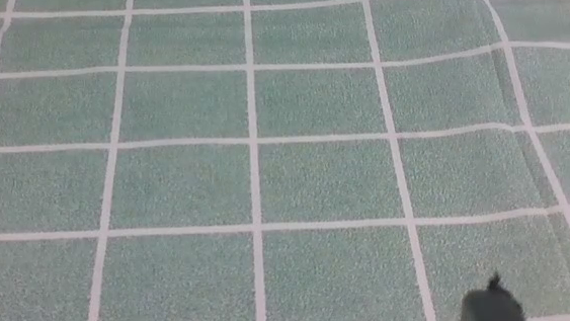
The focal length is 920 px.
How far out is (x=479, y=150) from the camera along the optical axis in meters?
0.309

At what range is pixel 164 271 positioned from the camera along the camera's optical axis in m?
0.272

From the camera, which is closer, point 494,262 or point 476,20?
point 494,262

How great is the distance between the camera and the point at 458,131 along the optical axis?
1.032ft

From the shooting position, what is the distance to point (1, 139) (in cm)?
30.9

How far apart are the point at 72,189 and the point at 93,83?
0.053m

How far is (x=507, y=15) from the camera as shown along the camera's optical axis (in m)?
0.359

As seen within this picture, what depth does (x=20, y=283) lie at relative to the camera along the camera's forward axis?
0.880 feet

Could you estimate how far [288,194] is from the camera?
29.3cm

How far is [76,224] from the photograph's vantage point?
11.20 inches

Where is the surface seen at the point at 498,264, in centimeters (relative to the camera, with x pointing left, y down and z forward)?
(-6.3, 3.1, 27.5)

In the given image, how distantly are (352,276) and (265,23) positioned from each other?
4.91 inches

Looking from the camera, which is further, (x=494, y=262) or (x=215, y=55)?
(x=215, y=55)

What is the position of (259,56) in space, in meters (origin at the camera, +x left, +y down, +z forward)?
(0.009, -0.039, 0.342)

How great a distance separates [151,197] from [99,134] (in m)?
0.036

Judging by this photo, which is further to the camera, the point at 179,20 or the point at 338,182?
the point at 179,20

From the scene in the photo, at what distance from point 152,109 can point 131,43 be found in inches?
1.55

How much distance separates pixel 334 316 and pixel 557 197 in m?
0.084

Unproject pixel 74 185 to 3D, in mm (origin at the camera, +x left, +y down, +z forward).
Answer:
(68, 8, 295)

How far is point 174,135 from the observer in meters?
0.312

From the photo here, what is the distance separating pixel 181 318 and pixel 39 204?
64 millimetres
